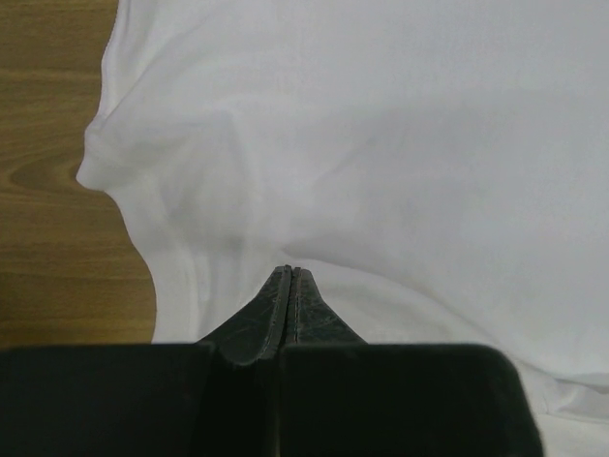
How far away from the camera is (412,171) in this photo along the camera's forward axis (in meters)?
0.215

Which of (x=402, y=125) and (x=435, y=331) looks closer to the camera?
(x=402, y=125)

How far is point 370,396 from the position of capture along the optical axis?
1.20 inches

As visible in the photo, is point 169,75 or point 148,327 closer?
point 169,75

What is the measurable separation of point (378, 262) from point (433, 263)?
0.109ft

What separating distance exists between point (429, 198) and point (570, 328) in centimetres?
12.4

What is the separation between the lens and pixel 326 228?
0.223 meters

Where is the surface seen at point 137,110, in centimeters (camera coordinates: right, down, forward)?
(-9.1, -6.4, 20.8)

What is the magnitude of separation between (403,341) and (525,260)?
3.46 inches

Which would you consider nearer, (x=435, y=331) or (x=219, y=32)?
(x=219, y=32)

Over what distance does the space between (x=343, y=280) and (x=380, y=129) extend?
0.296 feet

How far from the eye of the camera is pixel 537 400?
23.9cm

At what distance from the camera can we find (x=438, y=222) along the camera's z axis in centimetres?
22.1

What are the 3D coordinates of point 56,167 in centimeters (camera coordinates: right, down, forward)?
(-14.4, -3.5, 22.0)

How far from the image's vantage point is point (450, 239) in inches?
8.77

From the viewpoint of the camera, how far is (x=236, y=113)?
211 millimetres

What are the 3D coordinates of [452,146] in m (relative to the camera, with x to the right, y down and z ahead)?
(0.083, -0.046, 0.212)

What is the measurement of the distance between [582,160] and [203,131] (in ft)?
0.703

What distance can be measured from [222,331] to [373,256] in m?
0.153

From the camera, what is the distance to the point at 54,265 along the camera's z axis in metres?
0.231

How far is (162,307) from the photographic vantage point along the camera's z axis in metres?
0.235
